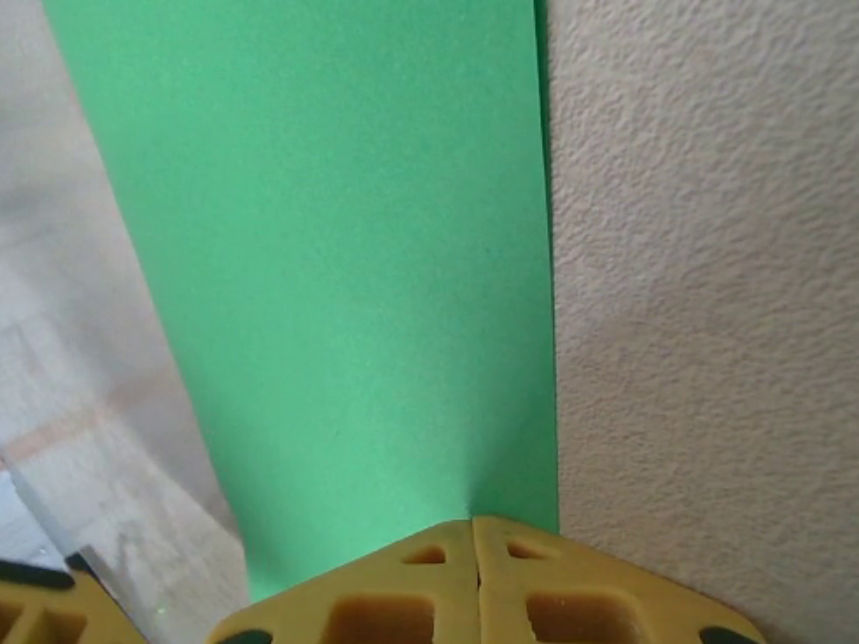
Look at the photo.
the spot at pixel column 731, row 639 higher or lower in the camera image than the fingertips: Lower
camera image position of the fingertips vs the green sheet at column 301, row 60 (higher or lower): Lower
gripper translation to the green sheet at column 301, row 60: Left 2.0 centimetres; up 6.2 centimetres; forward 0.8 centimetres
